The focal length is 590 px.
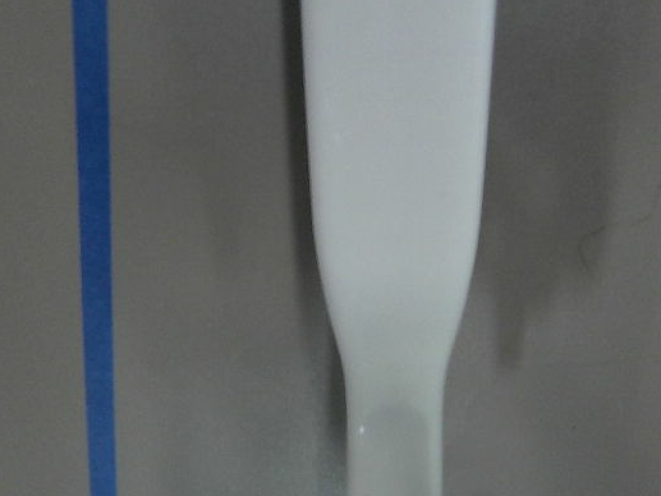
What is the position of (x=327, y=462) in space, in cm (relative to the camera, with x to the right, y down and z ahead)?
(-0.1, 8.4, 23.0)

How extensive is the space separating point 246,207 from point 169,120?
1.49 inches

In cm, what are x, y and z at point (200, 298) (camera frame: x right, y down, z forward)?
(-4.7, 1.8, 21.5)

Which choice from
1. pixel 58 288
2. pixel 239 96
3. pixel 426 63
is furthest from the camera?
pixel 58 288

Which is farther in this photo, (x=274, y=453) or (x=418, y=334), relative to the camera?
(x=274, y=453)

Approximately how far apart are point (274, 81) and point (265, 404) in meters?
0.118

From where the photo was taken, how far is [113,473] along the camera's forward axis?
0.235 metres

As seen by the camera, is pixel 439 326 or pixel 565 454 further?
pixel 565 454

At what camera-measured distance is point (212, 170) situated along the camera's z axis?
0.663ft

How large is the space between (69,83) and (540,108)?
15.3 cm

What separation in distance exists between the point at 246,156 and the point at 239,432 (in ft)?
0.347

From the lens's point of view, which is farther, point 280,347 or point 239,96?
point 280,347

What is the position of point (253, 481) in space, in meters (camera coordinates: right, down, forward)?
(-0.030, 0.092, 0.234)

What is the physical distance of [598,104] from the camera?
0.189 metres

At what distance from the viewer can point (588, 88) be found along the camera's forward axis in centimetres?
18.8

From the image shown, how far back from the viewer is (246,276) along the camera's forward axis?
0.212 metres

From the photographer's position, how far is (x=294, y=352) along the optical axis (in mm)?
219

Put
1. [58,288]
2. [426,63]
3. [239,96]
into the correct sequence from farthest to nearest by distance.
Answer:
[58,288], [239,96], [426,63]

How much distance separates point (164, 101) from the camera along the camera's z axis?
0.196 meters

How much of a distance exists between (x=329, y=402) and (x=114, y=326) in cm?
8.4

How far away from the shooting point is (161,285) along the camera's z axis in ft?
0.702

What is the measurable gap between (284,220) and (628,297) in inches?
4.89

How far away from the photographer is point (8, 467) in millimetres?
237
